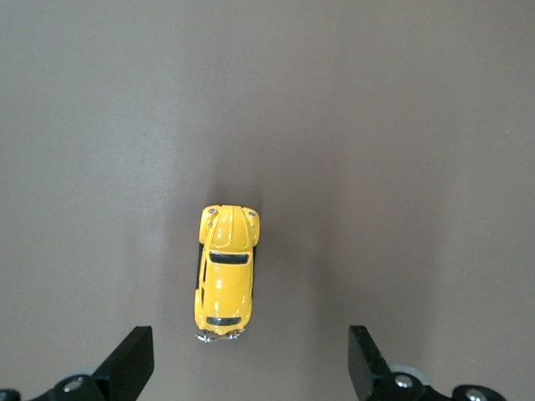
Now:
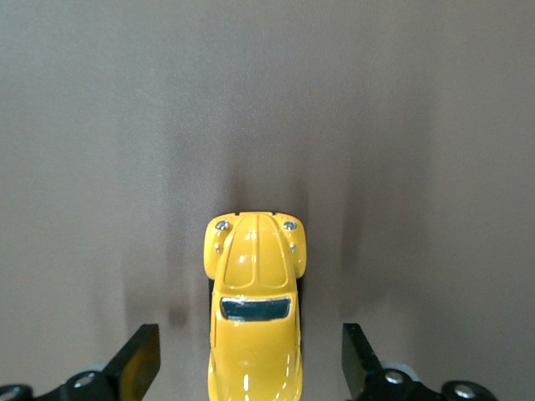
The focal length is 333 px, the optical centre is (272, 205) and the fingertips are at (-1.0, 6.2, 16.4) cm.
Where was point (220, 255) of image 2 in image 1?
[210, 228]
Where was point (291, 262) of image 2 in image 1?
[250, 235]
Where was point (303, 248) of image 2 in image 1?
[258, 229]
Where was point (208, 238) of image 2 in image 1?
[203, 217]
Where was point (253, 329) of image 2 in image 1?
[227, 268]
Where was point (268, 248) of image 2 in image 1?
[238, 225]
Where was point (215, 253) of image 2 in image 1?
[207, 226]
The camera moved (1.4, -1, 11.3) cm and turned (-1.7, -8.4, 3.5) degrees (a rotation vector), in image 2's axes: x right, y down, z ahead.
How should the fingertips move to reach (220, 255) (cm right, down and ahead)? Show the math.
Match in image 1: (210, 228)
Lens distortion: small
Without the rotation = (210, 228) rotated by (1.7, 8.4, -3.5) degrees = (261, 220)
Disparity in x = 261 - 220 = 41 px
Pixels from centre = 261 - 272 = -11 px
Depth = (focal length * move right - pixels from centre * move ahead) / disparity = (333 * 1.4 - (-11) * 11.3) / 41 = (466.2 - (-124.3)) / 41 = 590.5 / 41 = 14.4 cm
Right of the camera = (x - centre x) * depth / focal length = (220 - 272) * 14.4 / 333 = -2.2 cm
Down from the camera = (y - centre y) * depth / focal length = (255 - 205) * 14.4 / 333 = 2.2 cm
Offset = (right, down, depth) - fingertips = (-2.2, 2.2, 14.4) - (-1.0, 6.2, 16.4) = (-1.2, -4.0, -2.0) cm
Between the fingers? no
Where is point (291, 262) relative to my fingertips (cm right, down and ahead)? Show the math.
Match in image 1: (250, 235)
Lens distortion: small
Without the rotation = (250, 235) rotated by (1.7, 8.4, -3.5) degrees = (300, 225)
Disparity in y = 225 - 262 = -37 px
Pixels from centre = 225 - 205 = 20 px
Depth = (focal length * move down - pixels from centre * move ahead) / disparity = (333 * (-1) - 20 * 11.3) / (-37) = (-333 - 226) / (-37) = -559 / (-37) = 15.1 cm
Right of the camera = (x - centre x) * depth / focal length = (291 - 272) * 15.1 / 333 = 0.9 cm
Down from the camera = (y - centre y) * depth / focal length = (262 - 205) * 15.1 / 333 = 2.6 cm
Offset = (right, down, depth) - fingertips = (0.9, 2.6, 15.1) - (-1.0, 6.2, 16.4) = (1.9, -3.6, -1.3) cm
Between the fingers? no
